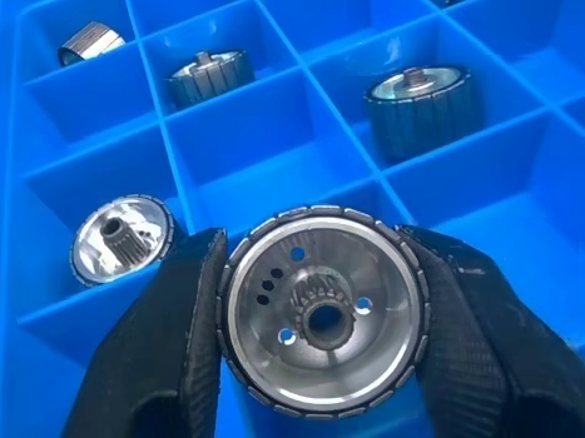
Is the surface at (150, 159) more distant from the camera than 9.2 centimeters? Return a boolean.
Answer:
True
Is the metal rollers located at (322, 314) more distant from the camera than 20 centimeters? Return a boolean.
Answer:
False
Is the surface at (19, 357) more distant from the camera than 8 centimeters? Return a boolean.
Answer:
True
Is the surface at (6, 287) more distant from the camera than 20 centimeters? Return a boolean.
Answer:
False
